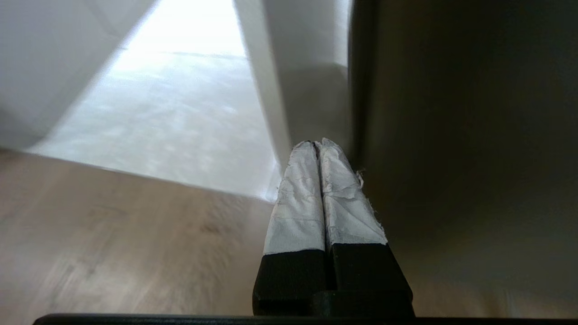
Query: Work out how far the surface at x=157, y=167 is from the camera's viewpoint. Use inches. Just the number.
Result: 40
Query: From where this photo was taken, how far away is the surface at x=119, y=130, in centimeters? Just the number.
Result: 114
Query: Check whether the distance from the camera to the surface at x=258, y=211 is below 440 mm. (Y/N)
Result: N
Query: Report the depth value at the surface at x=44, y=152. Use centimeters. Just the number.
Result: 112
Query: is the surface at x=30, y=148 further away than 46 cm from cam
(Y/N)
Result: Y
